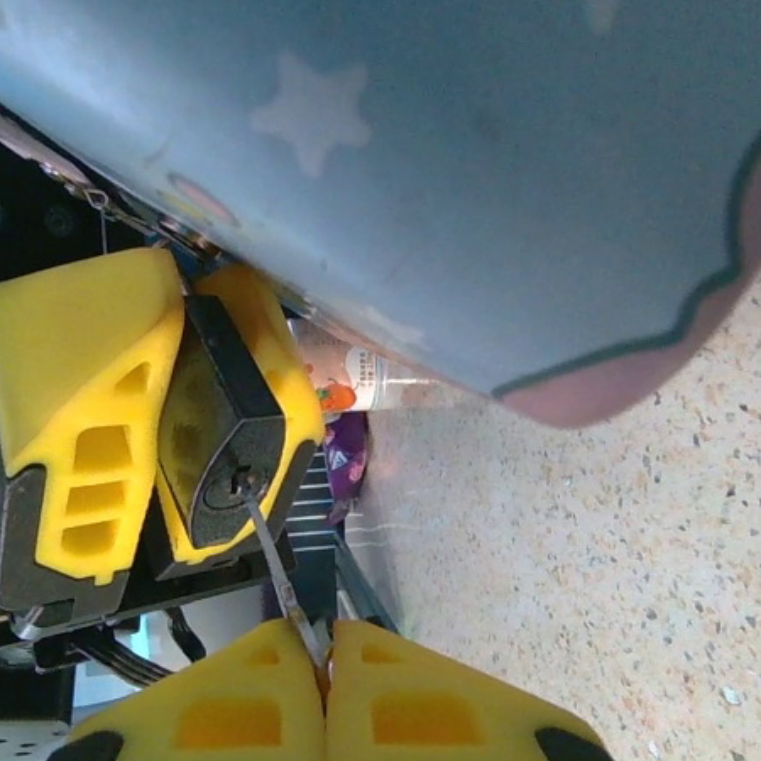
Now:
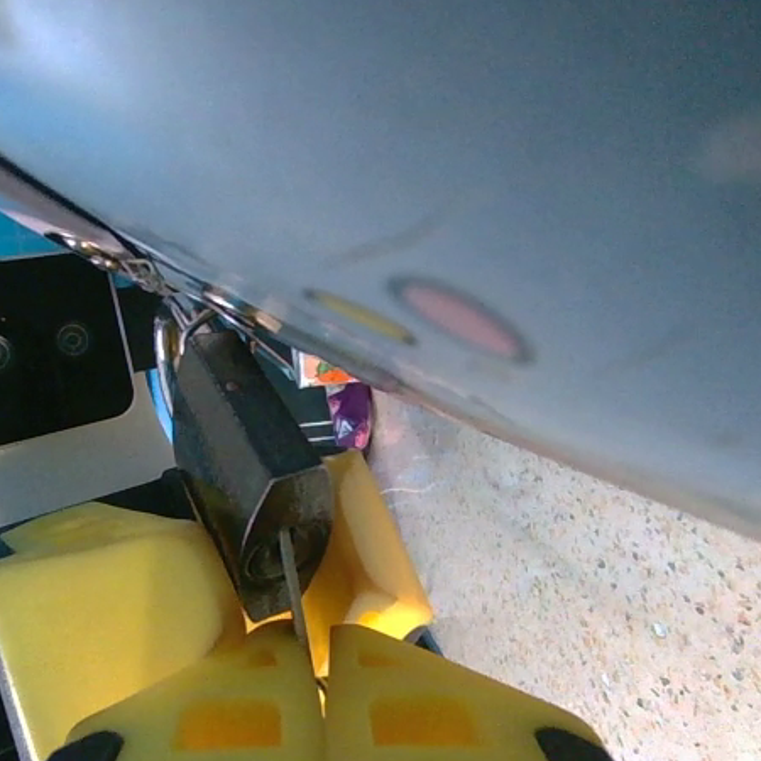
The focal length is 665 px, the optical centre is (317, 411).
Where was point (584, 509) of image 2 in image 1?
[630, 552]
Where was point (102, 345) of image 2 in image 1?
moved
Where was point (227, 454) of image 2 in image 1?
moved
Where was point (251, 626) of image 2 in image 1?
moved
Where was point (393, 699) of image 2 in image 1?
on the gripper
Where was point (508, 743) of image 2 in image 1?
on the gripper
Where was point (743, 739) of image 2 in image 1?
out of view
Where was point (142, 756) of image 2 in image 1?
on the gripper
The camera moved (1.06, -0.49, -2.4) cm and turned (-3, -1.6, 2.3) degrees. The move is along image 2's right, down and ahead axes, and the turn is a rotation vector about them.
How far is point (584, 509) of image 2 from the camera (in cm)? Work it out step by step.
Match in image 1: (630, 552)
Lens distortion: small
With the camera's turn undone = (630, 552) rotated by (3, 1.6, -2.3) degrees = (655, 505)
Shift in x = 655 − 584 = 71 px
Pixels from centre = 655 − 317 = 338 px
Depth = (focal length × move right − pixels from centre × move ahead) ÷ shift = (665 × 1.06 − 338 × (-2.4)) ÷ 71 = (704.9 − (-811.2)) ÷ 71 = 1516.1 ÷ 71 = 21.4 cm
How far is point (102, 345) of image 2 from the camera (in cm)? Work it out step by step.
Match in image 1: it moved, so can't triangulate
Estimated depth ≈ 16.0 cm
